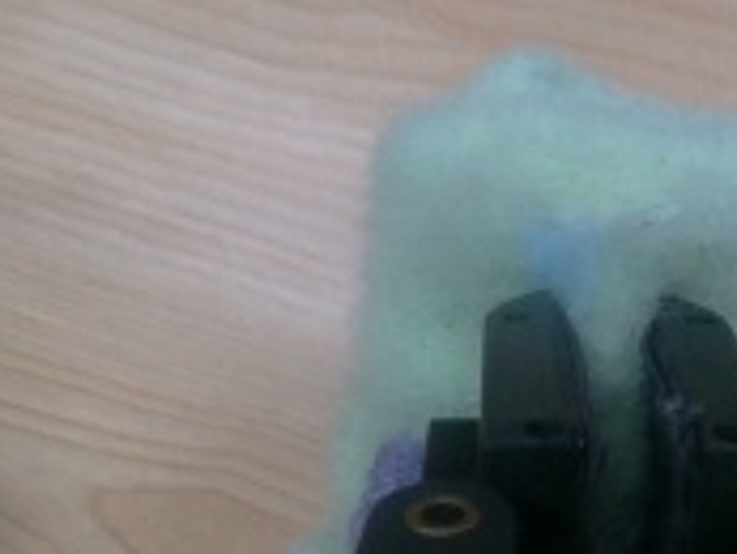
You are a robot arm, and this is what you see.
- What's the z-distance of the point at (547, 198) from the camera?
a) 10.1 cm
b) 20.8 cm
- a)
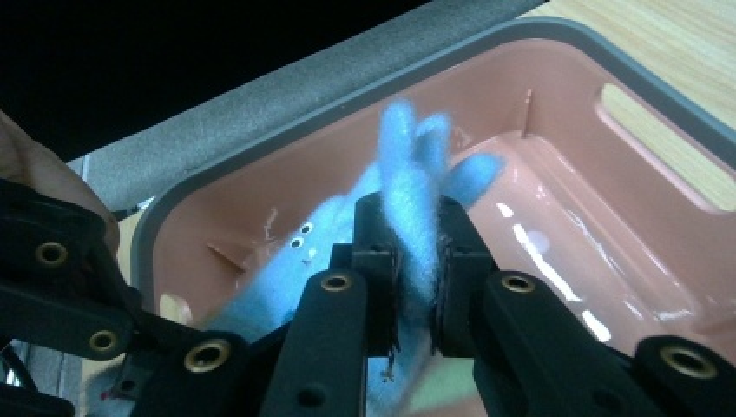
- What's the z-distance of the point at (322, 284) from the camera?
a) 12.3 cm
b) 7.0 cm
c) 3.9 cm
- b)
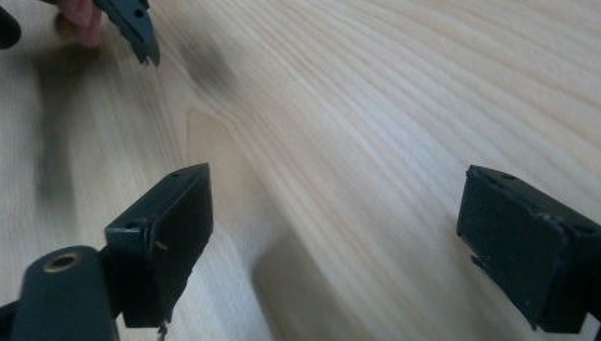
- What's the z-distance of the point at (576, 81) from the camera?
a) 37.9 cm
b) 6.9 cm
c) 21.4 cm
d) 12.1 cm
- d)
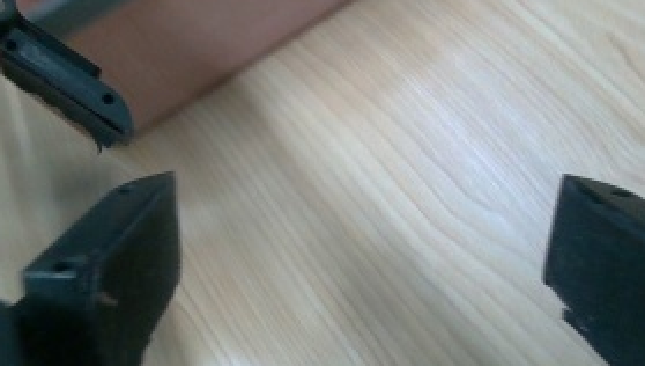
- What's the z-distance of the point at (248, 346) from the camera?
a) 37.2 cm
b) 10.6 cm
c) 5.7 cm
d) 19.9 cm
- d)
